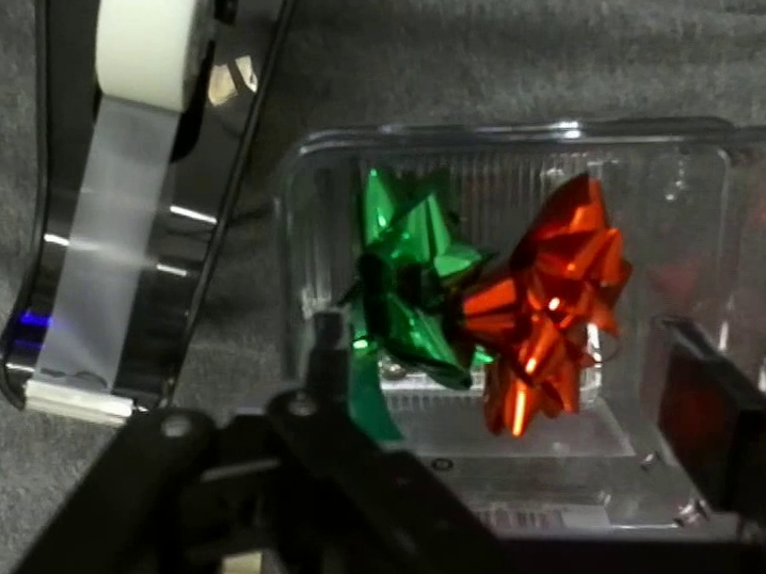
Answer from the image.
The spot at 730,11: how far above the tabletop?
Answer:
~0.0 centimetres
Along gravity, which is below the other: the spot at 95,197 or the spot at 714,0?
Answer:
The spot at 714,0
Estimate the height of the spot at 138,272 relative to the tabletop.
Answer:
~5.2 centimetres
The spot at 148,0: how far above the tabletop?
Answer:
~5.9 centimetres
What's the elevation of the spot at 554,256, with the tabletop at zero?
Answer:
~6.6 centimetres
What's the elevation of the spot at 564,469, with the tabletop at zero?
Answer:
~5.8 centimetres
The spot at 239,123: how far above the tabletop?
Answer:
~4.4 centimetres
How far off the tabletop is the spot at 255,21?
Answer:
~4.7 centimetres
